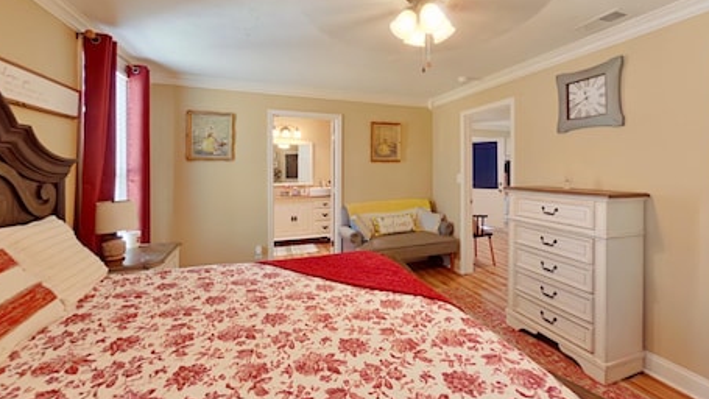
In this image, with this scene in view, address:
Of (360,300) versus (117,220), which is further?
(117,220)

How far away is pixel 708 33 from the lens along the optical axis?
1.72m

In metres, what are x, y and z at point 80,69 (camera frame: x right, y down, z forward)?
(-1.80, -0.88, 2.30)

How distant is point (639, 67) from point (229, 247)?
13.5 feet

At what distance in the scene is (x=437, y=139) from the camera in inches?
182

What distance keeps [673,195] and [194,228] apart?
4198 millimetres

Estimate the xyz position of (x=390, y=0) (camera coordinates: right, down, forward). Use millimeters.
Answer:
(210, -1132, 1806)

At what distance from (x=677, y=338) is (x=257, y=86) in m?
4.21

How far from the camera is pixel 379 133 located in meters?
4.53

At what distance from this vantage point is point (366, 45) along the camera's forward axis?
8.33 feet

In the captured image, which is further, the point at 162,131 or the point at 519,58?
the point at 162,131

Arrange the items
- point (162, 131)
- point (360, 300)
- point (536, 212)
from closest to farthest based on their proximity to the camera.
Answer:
point (360, 300) < point (536, 212) < point (162, 131)

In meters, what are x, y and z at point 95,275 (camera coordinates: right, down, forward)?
(-1.26, 0.36, 1.80)

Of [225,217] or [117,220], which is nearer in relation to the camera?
[117,220]

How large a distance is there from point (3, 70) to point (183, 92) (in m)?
2.13

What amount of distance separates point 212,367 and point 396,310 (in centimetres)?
68

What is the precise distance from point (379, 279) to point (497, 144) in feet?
19.7

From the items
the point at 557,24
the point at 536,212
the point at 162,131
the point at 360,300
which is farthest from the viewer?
the point at 162,131

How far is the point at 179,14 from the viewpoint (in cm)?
214

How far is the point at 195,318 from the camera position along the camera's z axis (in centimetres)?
139

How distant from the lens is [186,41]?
2.60 metres

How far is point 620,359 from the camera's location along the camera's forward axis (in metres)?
2.11

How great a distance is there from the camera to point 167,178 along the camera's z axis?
3.76 m
